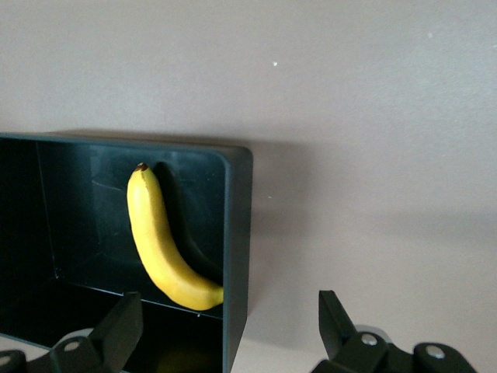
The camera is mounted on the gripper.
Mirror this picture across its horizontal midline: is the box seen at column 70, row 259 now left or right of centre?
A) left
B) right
A

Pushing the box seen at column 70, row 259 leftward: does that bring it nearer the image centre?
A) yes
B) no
B

